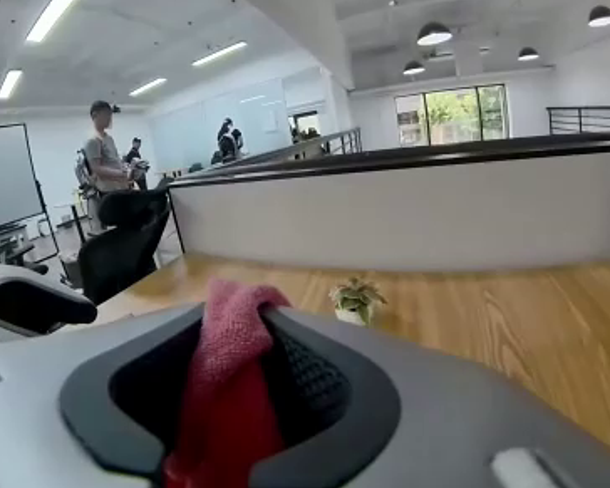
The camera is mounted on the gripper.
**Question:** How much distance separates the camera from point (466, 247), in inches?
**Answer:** approximately 22.0 inches

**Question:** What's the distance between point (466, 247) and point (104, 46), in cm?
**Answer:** approximately 608.7 centimetres

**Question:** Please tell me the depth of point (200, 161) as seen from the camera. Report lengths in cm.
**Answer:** approximately 561.9 centimetres

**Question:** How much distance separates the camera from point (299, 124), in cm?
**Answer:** approximately 537.3 centimetres

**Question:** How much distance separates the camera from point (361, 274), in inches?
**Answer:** approximately 25.0 inches

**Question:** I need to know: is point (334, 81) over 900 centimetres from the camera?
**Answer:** no

